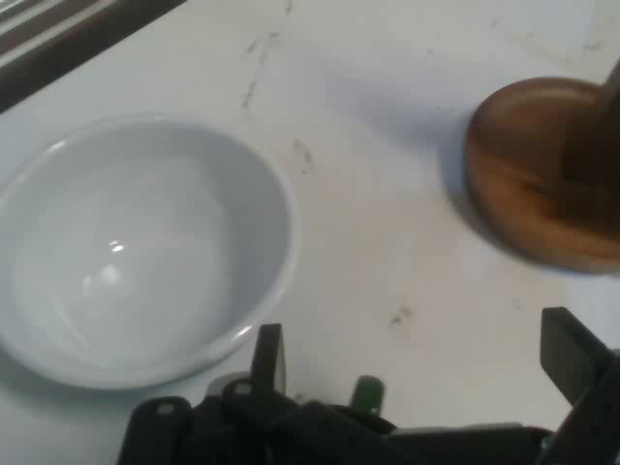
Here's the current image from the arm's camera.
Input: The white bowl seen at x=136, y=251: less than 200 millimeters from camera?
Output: Nope
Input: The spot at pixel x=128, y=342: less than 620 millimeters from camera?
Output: Yep
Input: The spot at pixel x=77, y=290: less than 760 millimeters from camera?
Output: Yep
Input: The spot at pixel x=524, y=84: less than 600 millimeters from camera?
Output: Yep
